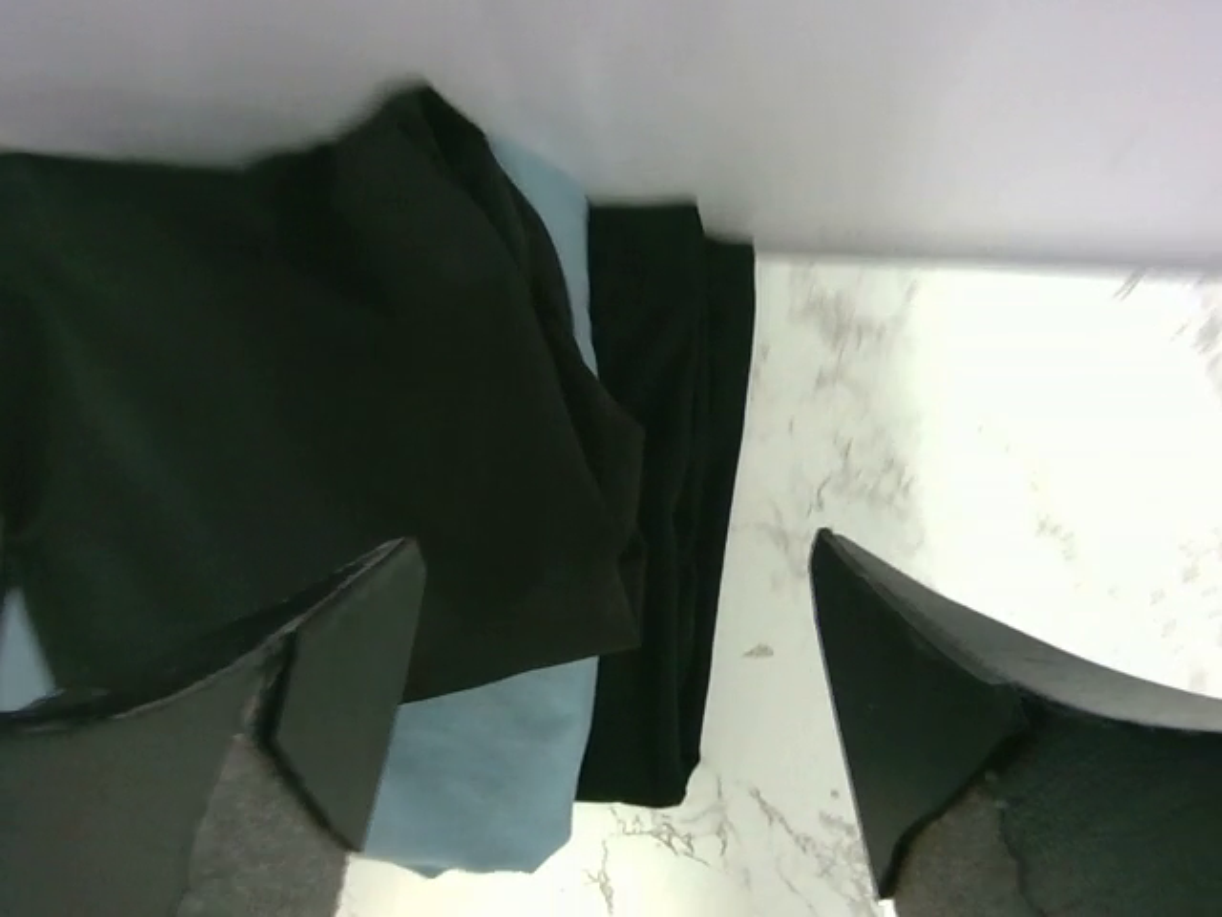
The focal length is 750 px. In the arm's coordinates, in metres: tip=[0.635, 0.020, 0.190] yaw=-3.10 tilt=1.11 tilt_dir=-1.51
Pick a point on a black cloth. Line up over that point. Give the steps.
Black cloth: at (673, 291)
Going straight down, the gripper lands at: (627, 584)
Offset right in the image ~ 0.017 m
Offset up in the image ~ 0.128 m
Image right, in the arm's axes = (cos(yaw), sin(yaw)) = (cos(-3.10), sin(-3.10)) = (-0.999, -0.042)
Image up, in the arm's axes = (-sin(yaw), cos(yaw)) = (0.042, -0.999)
Move = offset right * image right + offset up * image up = 0.017 * (-0.999, -0.042) + 0.128 * (0.042, -0.999) = (-0.012, -0.129) m
Goal = tip + move = (0.635, 0.020) + (-0.012, -0.129) = (0.623, -0.109) m
Length of the move = sqrt((-0.012)**2 + (-0.129)**2) = 0.130 m
Already lined up (within 0.02 m)? 0.130 >= 0.02, so no
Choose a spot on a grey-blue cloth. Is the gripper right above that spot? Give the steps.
Grey-blue cloth: at (478, 791)
Going straight down, the gripper lands at: (627, 584)
Offset right in the image ~ -0.050 m
Offset up in the image ~ -0.065 m
Image right, in the arm's axes = (cos(yaw), sin(yaw)) = (cos(-3.10), sin(-3.10)) = (-0.999, -0.042)
Image up, in the arm's axes = (-sin(yaw), cos(yaw)) = (0.042, -0.999)
Move = offset right * image right + offset up * image up = -0.050 * (-0.999, -0.042) + (-0.065) * (0.042, -0.999) = (0.047, 0.067) m
Goal = tip + move = (0.635, 0.020) + (0.047, 0.067) = (0.682, 0.087) m
Length of the move = sqrt(0.047**2 + 0.067**2) = 0.082 m
Lined up (within 0.02 m)? 0.082 >= 0.02, so no
